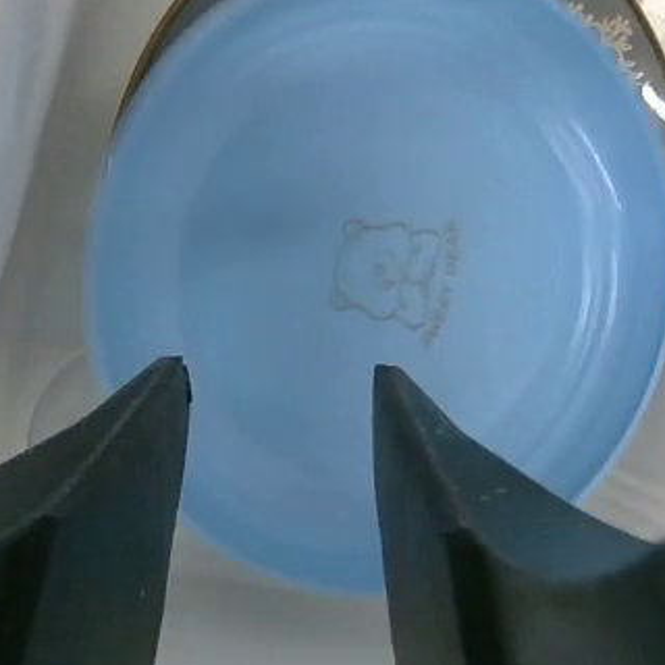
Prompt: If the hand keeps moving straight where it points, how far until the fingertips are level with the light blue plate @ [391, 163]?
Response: Approximately 109 millimeters.

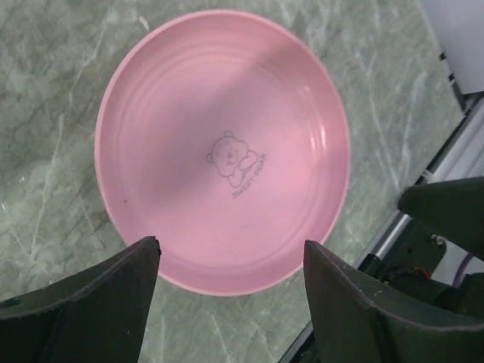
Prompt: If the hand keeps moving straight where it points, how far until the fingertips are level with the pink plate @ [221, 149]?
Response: Approximately 118 millimeters.

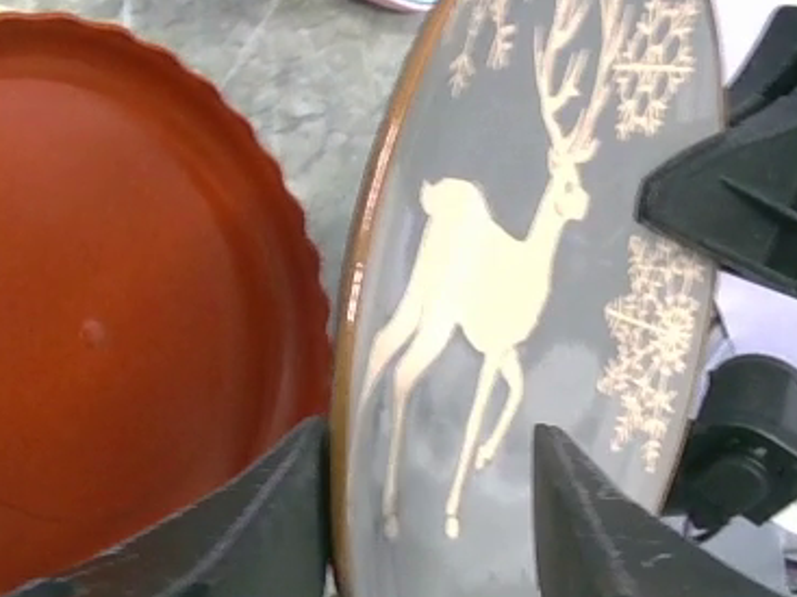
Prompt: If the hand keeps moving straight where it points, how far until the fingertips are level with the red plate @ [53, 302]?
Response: Approximately 77 millimeters.

